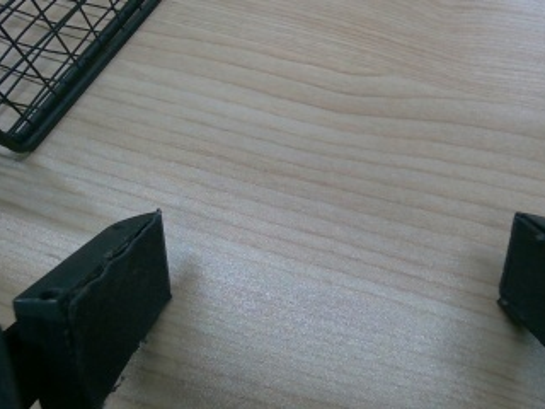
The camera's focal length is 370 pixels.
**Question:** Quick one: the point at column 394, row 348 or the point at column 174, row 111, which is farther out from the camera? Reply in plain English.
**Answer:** Looks like the point at column 174, row 111.

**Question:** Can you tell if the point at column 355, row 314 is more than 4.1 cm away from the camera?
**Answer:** Yes

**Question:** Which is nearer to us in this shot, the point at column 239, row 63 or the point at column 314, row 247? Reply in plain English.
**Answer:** The point at column 314, row 247 is the nearer one.

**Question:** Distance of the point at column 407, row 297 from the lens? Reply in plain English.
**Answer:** Roughly 9.4 cm from the viewpoint.

